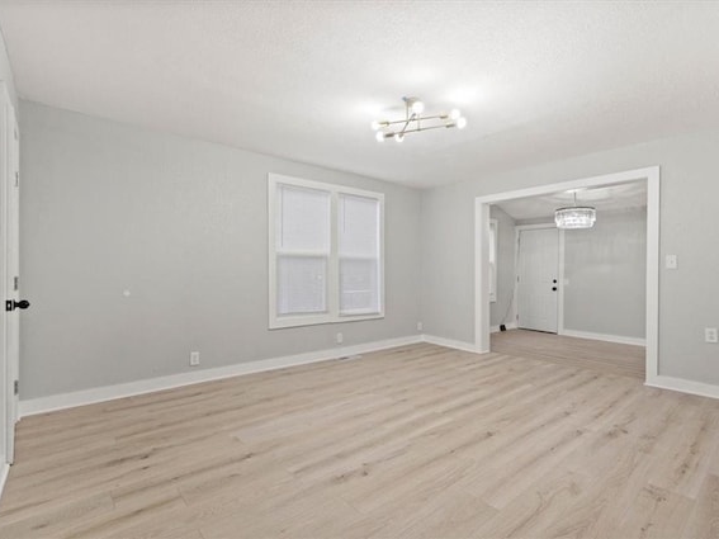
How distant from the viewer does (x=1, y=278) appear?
209 centimetres

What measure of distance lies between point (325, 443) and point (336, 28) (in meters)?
2.49

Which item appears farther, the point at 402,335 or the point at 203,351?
the point at 402,335

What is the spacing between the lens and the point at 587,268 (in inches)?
260

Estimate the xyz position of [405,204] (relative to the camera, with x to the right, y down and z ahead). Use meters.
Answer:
(0.71, -1.00, 5.83)

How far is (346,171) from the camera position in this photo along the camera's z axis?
16.6 ft

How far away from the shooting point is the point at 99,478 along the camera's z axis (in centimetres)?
211

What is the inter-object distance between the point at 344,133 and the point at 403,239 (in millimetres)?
2456

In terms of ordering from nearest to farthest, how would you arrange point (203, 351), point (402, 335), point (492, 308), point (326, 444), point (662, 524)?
point (662, 524) < point (326, 444) < point (203, 351) < point (402, 335) < point (492, 308)

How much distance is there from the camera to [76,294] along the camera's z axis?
327 cm

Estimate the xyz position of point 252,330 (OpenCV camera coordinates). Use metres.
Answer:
(-1.17, 0.67, 4.23)

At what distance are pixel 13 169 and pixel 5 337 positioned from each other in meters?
1.24

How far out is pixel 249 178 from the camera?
4241mm

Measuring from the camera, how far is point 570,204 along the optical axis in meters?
6.28

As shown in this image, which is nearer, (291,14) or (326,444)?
(291,14)

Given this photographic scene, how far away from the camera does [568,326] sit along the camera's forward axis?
22.3 feet

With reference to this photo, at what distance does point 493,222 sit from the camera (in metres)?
7.13

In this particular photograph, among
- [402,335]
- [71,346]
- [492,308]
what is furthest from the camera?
[492,308]

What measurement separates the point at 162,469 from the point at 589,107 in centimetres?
388

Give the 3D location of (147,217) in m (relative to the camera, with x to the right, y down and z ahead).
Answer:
(-1.97, -0.49, 3.62)

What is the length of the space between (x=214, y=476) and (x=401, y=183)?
4.52 m

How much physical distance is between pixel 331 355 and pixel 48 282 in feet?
9.58
